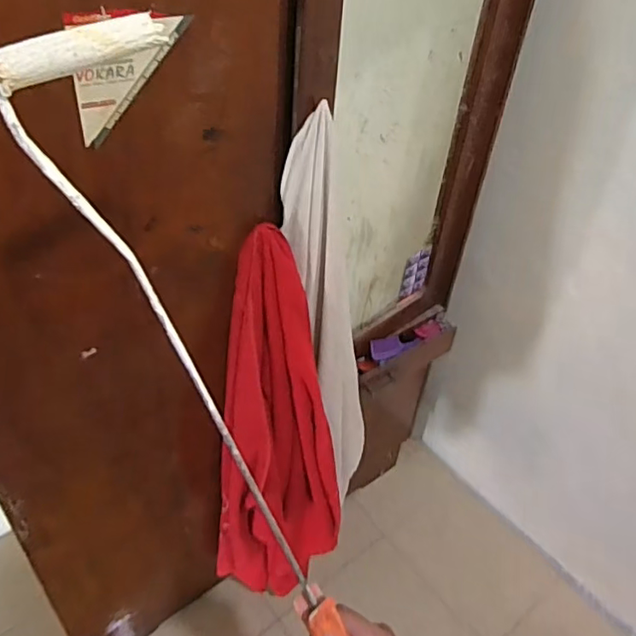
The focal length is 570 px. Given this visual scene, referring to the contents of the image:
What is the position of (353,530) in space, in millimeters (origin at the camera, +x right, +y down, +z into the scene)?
(111, 663, 1795)

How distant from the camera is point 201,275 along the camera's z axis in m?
0.859

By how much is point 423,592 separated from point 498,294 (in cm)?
91.1

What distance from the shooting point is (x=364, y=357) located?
1289mm

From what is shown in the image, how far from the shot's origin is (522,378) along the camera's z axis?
1.545 m

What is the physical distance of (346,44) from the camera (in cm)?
76.7

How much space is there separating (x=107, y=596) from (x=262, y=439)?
1.996 feet

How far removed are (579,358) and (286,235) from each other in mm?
896

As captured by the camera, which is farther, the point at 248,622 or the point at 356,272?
the point at 248,622

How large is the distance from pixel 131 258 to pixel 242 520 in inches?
36.13

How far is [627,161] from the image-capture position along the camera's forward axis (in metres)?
1.079

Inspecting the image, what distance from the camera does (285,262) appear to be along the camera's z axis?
2.858 ft

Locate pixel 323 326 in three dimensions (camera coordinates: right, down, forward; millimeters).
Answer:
(10, 13, 969)

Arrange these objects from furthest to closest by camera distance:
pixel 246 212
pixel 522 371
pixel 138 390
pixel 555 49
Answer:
pixel 522 371, pixel 555 49, pixel 138 390, pixel 246 212

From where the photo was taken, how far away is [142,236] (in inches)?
29.75

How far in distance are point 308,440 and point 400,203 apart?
19.33 inches

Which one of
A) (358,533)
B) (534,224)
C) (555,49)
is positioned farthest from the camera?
(358,533)

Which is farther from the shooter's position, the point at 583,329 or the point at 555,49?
the point at 583,329

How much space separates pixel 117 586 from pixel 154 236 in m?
0.883

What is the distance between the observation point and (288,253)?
868 millimetres

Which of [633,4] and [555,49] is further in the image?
[555,49]

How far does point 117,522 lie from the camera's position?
1136 millimetres

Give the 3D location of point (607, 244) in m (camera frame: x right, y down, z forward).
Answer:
(0.608, -0.156, 1.193)
